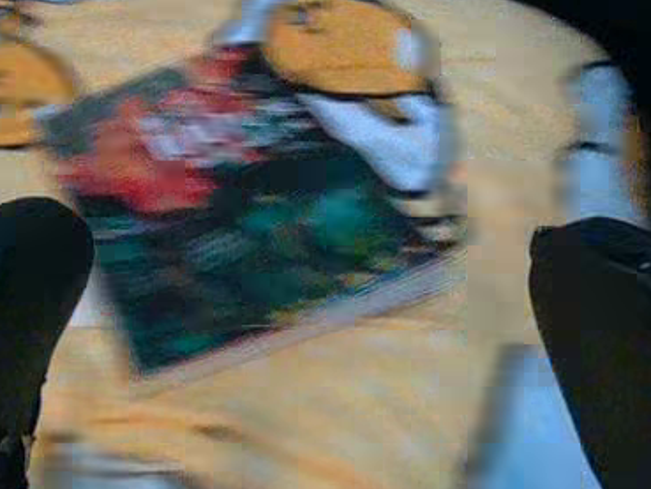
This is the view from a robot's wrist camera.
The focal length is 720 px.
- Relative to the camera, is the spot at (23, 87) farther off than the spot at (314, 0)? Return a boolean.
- false
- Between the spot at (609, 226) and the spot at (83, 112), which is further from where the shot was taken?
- the spot at (83, 112)
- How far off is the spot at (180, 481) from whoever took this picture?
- approx. 24.4 cm
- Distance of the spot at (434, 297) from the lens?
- approx. 32.8 cm
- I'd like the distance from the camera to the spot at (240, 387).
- approx. 27.5 cm
